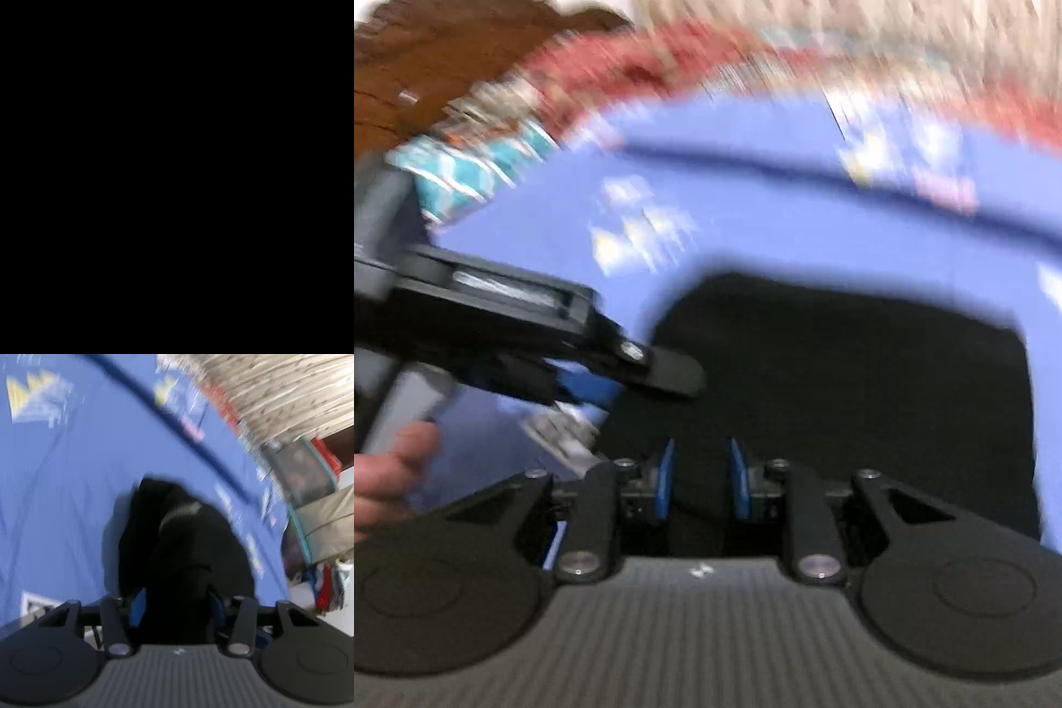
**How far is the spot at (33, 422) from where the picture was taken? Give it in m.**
0.141 m

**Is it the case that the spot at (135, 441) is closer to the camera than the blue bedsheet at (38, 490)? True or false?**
false

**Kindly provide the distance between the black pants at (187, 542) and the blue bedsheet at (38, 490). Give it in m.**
0.124 m

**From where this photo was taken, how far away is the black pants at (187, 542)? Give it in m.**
0.140 m

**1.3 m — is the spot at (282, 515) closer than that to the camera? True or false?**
true

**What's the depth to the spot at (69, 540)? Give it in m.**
0.143 m

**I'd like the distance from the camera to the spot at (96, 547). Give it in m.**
0.163 m

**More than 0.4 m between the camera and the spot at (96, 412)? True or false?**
false

